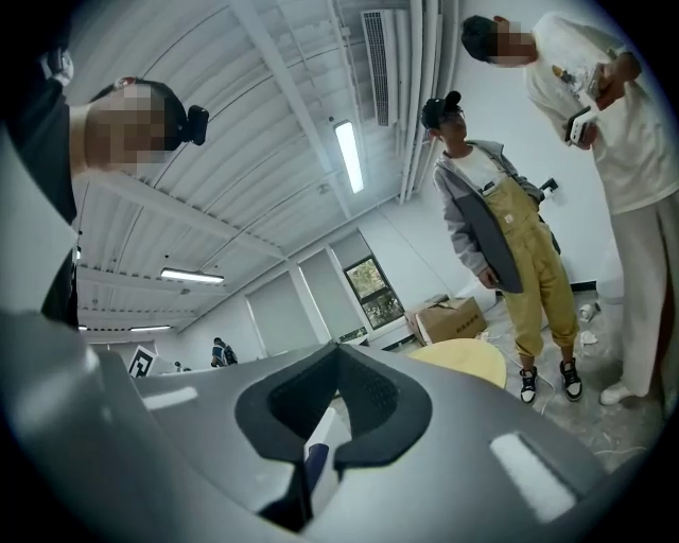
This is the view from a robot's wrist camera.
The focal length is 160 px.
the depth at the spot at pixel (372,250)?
Seen from the camera, the spot at pixel (372,250) lies at a depth of 10.8 feet.

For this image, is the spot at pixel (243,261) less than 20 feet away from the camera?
yes

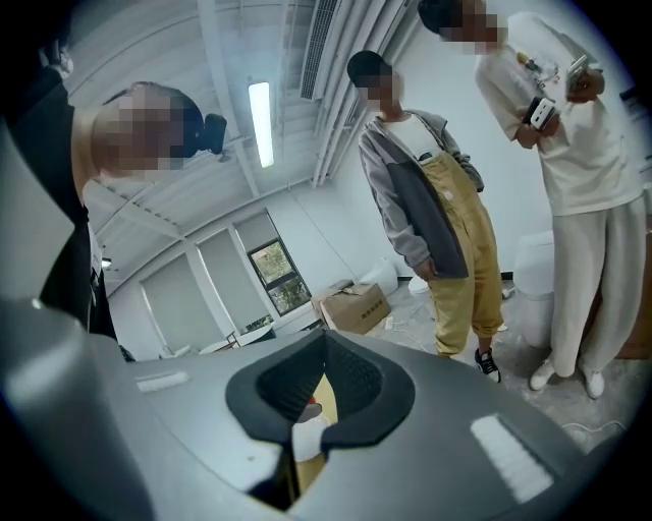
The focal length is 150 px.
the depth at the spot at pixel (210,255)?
Seen from the camera, the spot at pixel (210,255) lies at a depth of 8.7 feet.

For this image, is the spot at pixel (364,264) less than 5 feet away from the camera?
no

